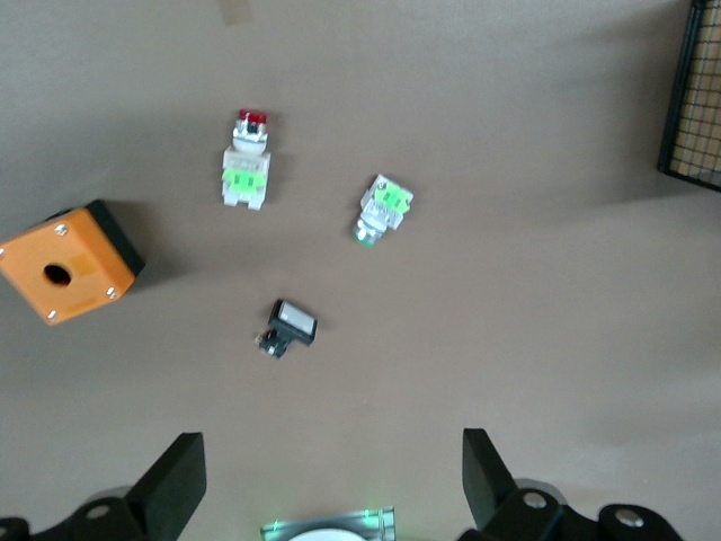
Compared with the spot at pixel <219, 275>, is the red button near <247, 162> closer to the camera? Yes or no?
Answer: Yes.
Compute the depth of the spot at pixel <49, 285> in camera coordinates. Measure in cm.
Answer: I'd estimate 36.4 cm.
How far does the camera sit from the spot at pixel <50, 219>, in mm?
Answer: Its depth is about 391 mm.
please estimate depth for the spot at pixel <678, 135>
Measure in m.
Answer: Approximately 0.422 m.
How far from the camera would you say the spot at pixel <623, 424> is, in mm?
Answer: It's about 612 mm away.
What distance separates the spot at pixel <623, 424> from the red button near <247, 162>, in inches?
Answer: Estimated: 23.9 in.
